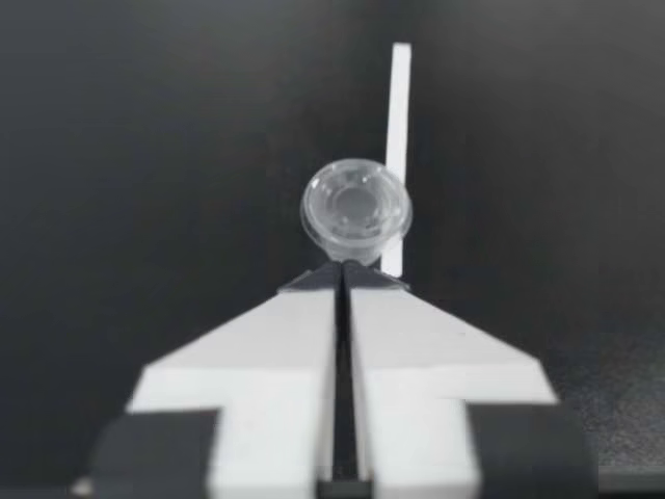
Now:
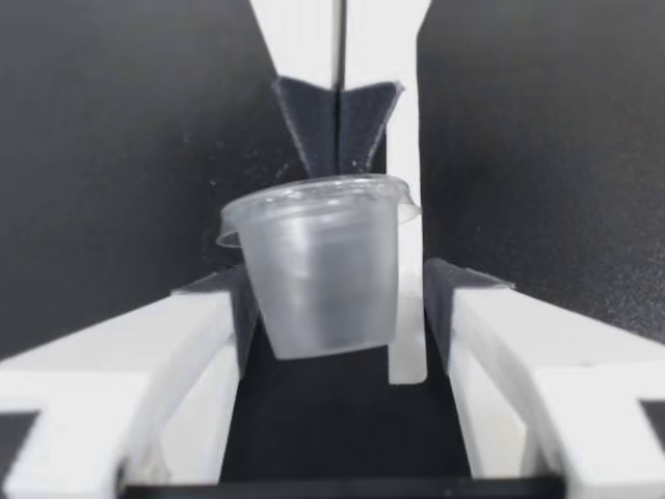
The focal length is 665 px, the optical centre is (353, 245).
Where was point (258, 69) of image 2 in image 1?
[316, 108]
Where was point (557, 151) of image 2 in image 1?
[483, 162]
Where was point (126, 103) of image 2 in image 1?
[240, 123]
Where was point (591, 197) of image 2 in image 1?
[499, 187]
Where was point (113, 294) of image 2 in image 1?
[235, 222]
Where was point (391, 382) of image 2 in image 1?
[382, 273]
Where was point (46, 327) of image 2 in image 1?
[199, 237]
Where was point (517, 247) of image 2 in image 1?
[455, 211]
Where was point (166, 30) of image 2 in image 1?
[263, 83]
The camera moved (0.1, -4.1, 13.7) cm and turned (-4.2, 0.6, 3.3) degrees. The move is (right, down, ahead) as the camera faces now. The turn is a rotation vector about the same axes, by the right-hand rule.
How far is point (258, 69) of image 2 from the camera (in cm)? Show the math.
Same point in image 1: (316, 108)
Lens distortion: small
With the camera's turn undone = (316, 108) rotated by (4.2, -0.6, -3.3) degrees = (299, 59)
Shift in x = 299 − 258 = 41 px
Pixels from centre = 299 − 353 = -54 px
Depth = (focal length × move right − pixels from centre × move ahead) ÷ shift = (665 × 0.1 − (-54) × 13.7) ÷ 41 = (66.5 − (-739.8)) ÷ 41 = 806.3 ÷ 41 = 19.7 cm
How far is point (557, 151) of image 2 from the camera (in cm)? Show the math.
Same point in image 1: (483, 162)
Lens distortion: small
With the camera's turn undone = (483, 162) rotated by (4.2, -0.6, -3.3) degrees = (471, 105)
Shift in x = 471 − 557 = -86 px
Pixels from centre = 471 − 353 = 118 px
Depth = (focal length × move right − pixels from centre × move ahead) ÷ shift = (665 × 0.1 − 118 × 13.7) ÷ (-86) = (66.5 − 1616.6) ÷ (-86) = -1550.1 ÷ (-86) = 18.0 cm
